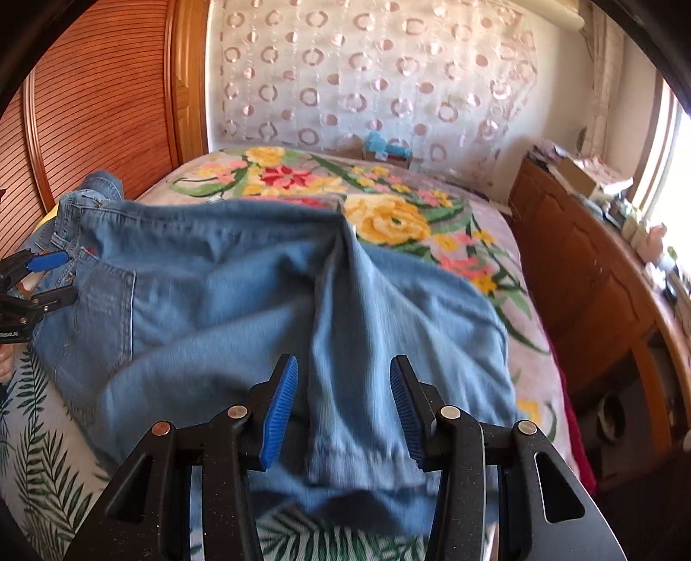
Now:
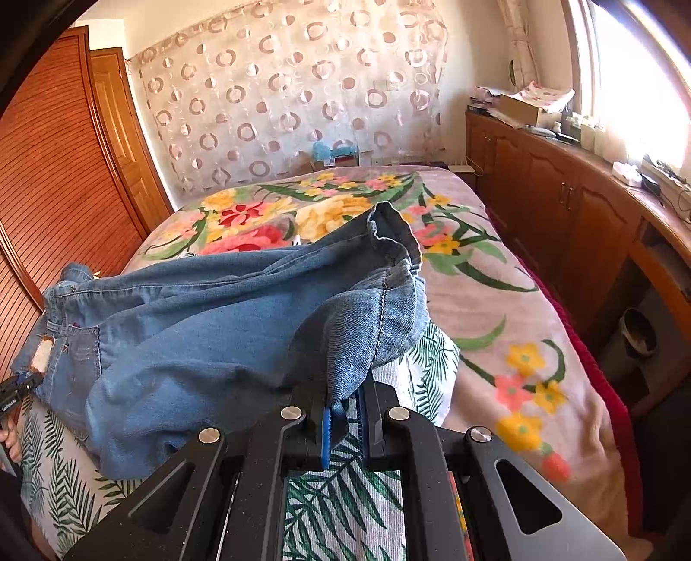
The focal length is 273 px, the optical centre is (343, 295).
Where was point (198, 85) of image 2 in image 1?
[278, 34]
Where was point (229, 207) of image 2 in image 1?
[275, 166]
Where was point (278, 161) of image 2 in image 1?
[330, 136]
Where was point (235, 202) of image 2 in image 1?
[282, 163]
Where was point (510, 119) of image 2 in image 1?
[566, 182]
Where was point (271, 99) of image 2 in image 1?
[346, 74]
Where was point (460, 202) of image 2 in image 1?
[502, 245]
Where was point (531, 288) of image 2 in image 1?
[546, 351]
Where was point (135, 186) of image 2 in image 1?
[180, 112]
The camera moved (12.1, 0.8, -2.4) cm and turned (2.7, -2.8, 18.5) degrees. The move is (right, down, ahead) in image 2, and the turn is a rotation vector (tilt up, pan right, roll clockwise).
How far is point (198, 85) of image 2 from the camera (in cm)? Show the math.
Match in image 1: (278, 34)
Lens distortion: too large to triangulate
Estimated depth ≈ 126.7 cm
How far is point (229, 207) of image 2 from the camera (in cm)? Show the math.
Match in image 1: (275, 166)
Lens distortion: too large to triangulate
Estimated depth ≈ 111.2 cm
